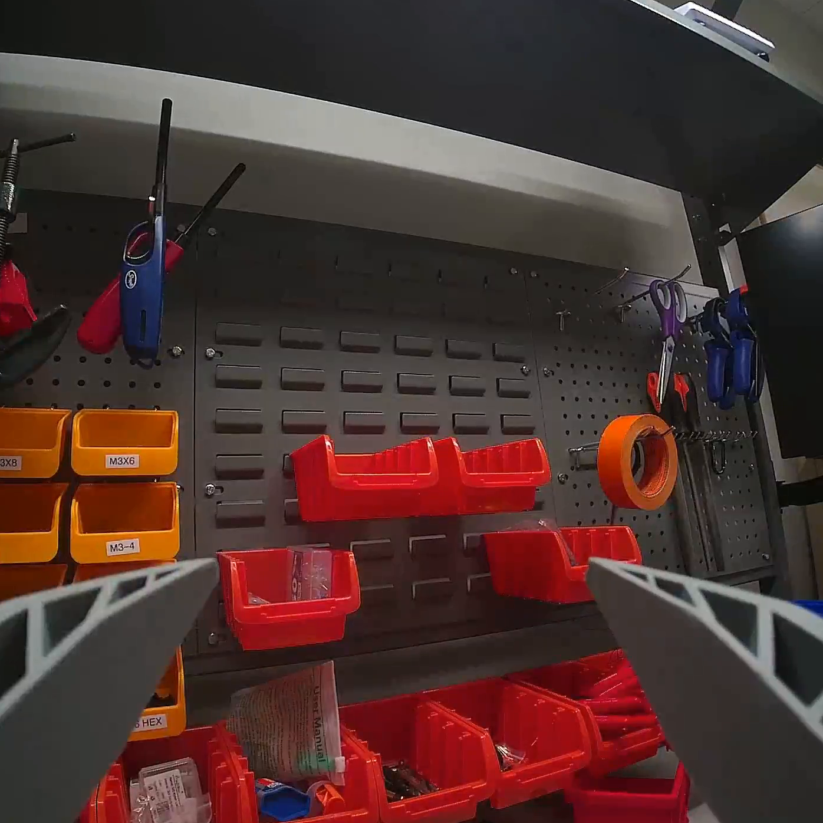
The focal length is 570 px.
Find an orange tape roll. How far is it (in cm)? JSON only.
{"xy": [622, 471], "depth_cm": 67.1}
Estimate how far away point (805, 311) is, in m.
0.775
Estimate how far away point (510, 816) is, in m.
0.587
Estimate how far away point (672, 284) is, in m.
0.835
